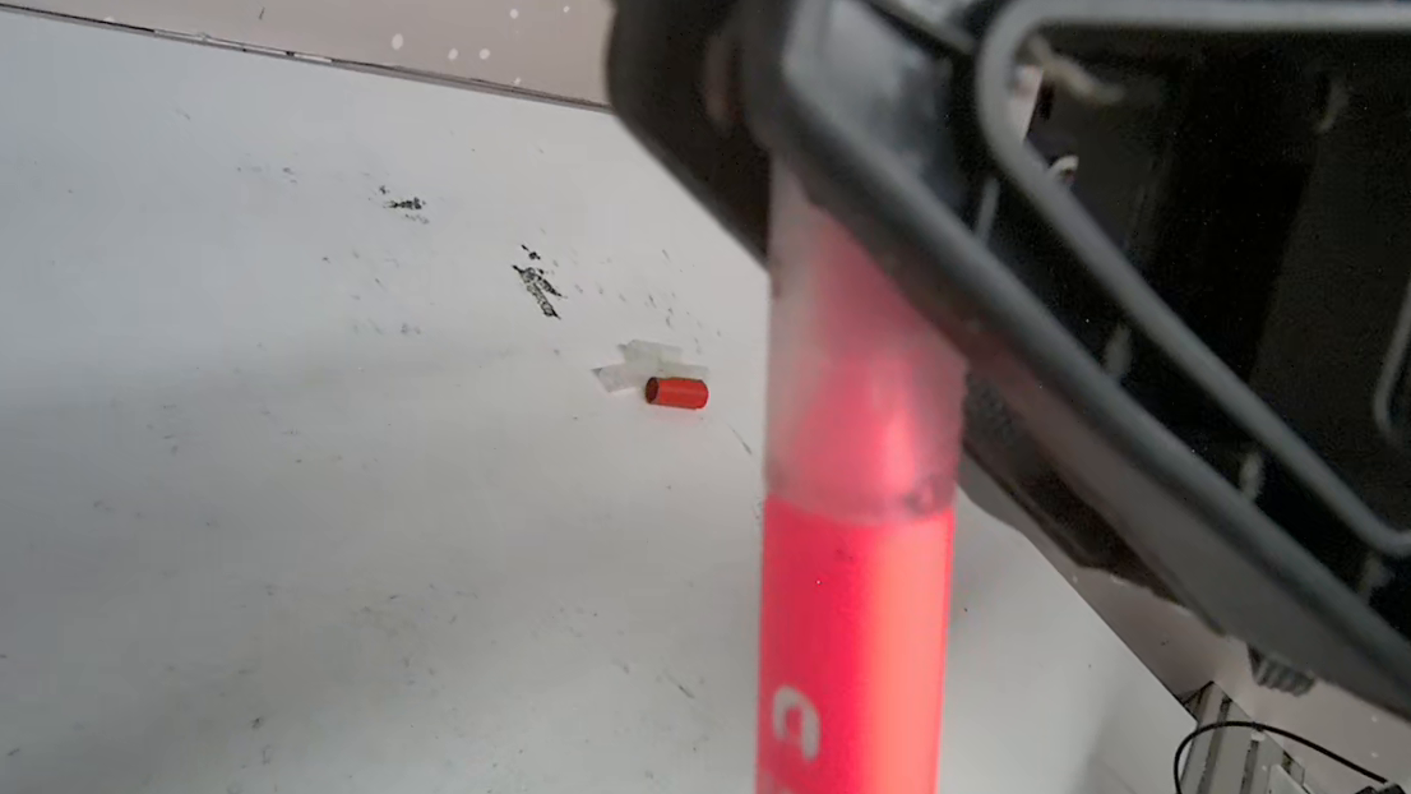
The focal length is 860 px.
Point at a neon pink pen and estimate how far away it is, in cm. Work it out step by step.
Location: (854, 693)
Opposite edges: (759, 680), (942, 687)
Size in pixels = √((942 - 759)² + (687 - 680)²) = 183 px
Real size ≈ 1.4 cm
Depth = focal length · real size / size in pixels = 860 · 1.4 / 183 = 6.6 cm
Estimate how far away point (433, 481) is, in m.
0.397
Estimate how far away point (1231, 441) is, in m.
0.069
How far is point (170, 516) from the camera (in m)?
0.318
